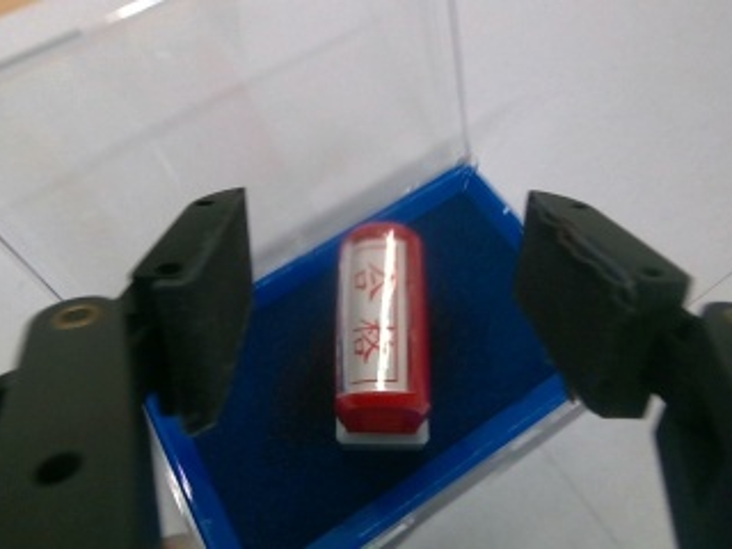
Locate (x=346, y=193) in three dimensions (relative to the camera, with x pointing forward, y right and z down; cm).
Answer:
(19.3, -0.8, -3.2)

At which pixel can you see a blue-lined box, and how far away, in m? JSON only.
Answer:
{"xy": [486, 378], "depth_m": 0.147}

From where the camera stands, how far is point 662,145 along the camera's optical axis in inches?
7.83

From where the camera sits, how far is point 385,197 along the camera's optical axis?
192 millimetres

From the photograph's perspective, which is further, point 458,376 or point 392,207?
point 392,207

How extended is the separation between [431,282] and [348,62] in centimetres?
12.0

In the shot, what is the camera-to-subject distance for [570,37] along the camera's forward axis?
226mm

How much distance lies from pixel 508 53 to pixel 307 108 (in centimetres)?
9.4

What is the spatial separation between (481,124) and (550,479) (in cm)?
13.6

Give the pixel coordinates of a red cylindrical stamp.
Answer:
[380, 328]

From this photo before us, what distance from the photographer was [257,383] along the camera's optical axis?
0.487 ft

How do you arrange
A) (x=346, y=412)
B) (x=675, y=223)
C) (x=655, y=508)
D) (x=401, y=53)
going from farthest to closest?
1. (x=401, y=53)
2. (x=675, y=223)
3. (x=655, y=508)
4. (x=346, y=412)

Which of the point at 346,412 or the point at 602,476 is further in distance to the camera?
the point at 602,476

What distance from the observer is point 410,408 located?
0.119 metres

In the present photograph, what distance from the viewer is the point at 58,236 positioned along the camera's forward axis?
0.189m

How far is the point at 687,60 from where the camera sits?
217 mm

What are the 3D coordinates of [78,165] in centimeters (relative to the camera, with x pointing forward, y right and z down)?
(20.3, -12.0, -4.5)

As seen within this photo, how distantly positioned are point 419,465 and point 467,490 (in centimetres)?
2.2

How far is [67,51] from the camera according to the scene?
0.766 ft
